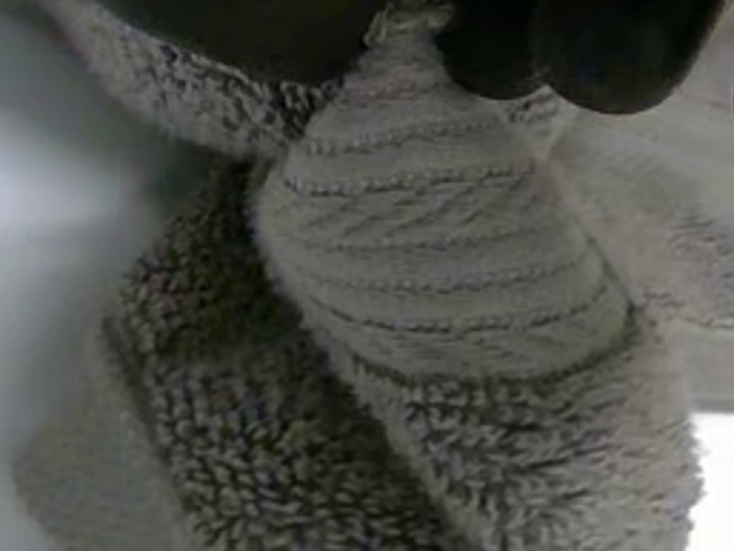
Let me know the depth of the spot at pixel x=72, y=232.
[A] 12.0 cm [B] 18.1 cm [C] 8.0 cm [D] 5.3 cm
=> B
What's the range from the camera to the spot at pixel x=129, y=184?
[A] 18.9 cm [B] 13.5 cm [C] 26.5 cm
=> A
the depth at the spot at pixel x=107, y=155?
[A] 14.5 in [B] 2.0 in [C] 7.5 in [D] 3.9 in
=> C
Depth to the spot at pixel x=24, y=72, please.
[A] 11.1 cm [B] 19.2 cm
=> B
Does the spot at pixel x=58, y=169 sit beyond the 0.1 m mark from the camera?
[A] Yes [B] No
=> A
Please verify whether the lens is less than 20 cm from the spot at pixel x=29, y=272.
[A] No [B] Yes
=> B
